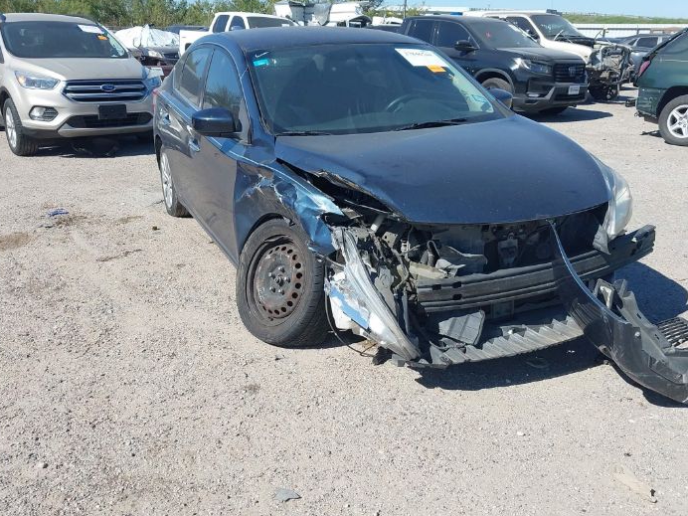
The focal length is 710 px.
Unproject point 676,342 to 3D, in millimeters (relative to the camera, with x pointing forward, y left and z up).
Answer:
(3817, -1814, -461)

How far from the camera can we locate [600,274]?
151 inches

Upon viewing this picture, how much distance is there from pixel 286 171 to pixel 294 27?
2006mm

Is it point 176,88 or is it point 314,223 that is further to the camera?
point 176,88

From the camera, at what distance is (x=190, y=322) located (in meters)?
4.60

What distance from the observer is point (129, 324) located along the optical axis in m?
4.58

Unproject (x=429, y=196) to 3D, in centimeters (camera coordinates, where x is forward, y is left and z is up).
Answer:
(351, -42, 31)

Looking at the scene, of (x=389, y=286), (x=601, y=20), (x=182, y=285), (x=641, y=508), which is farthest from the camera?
(x=601, y=20)

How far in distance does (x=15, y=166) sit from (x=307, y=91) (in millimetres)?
6327

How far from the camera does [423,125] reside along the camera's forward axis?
454 cm

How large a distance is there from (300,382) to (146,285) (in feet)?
6.30

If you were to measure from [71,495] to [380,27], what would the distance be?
1761 cm

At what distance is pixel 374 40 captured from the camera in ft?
17.1

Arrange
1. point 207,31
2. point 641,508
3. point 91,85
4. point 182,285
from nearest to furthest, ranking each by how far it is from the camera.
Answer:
point 641,508 < point 182,285 < point 91,85 < point 207,31

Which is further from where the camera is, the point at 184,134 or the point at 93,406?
the point at 184,134

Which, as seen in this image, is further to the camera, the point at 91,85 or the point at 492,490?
the point at 91,85

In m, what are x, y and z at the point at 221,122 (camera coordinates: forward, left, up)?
(4.34, 0.75, 0.83)

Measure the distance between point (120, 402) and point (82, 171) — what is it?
6158mm

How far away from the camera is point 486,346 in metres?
3.51

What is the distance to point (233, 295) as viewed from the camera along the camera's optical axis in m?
5.00

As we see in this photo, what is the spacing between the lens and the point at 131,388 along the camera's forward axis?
381cm

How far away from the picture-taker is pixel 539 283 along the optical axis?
141 inches

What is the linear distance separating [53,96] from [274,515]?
8.13m
